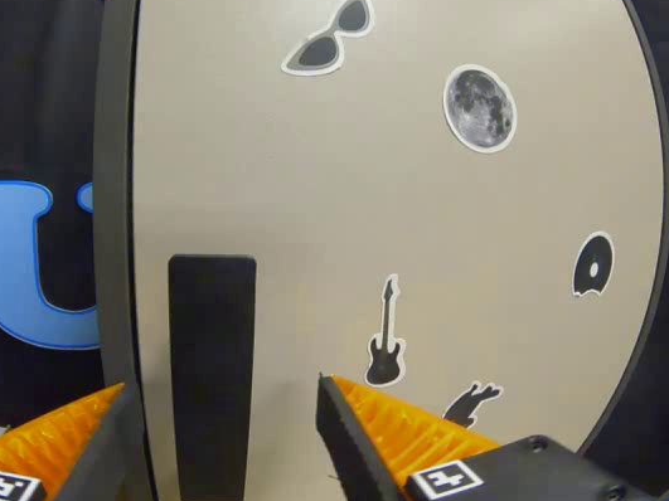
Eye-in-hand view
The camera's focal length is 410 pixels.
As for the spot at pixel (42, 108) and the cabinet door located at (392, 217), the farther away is the spot at pixel (42, 108).
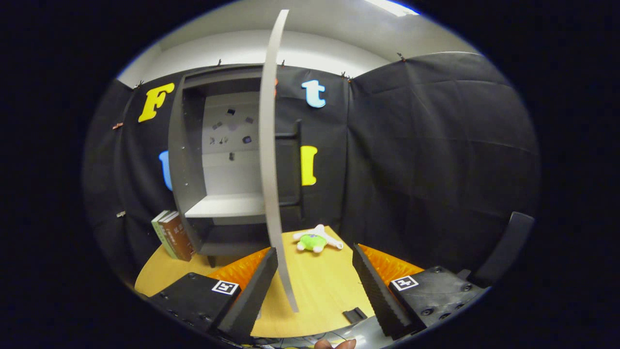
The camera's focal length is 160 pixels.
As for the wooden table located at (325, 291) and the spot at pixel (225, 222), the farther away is the spot at pixel (225, 222).
